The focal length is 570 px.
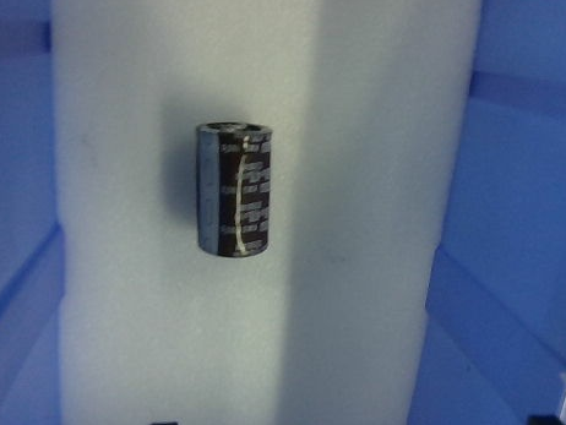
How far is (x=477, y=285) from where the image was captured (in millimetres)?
256

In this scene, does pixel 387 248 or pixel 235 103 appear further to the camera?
pixel 387 248

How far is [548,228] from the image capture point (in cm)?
21.2

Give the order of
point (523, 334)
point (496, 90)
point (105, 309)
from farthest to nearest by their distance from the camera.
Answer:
point (105, 309) → point (496, 90) → point (523, 334)

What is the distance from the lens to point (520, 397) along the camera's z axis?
0.224 m

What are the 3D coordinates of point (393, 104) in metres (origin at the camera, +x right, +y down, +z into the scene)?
(0.052, -0.050, 0.262)

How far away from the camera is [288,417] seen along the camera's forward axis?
0.306 metres

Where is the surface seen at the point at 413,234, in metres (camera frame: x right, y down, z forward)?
(0.066, 0.011, 0.284)

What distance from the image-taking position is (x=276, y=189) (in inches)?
10.42

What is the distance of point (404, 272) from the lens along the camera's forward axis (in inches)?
11.41

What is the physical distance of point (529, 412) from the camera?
218 mm

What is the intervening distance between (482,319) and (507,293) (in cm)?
2.2

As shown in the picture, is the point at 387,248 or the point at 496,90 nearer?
the point at 496,90

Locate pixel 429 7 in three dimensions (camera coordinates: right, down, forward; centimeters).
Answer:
(6.6, -9.2, 25.2)

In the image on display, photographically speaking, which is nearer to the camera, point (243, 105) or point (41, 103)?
point (41, 103)

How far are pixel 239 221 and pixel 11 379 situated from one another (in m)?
0.103

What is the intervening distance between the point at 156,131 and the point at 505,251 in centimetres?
15.9

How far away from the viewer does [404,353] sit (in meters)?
0.305

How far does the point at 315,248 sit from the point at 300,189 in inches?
1.23

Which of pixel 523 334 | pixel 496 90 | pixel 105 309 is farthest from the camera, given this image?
pixel 105 309

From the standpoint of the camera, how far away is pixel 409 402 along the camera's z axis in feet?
1.035

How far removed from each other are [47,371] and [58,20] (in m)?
0.151

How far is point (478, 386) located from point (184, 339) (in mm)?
141
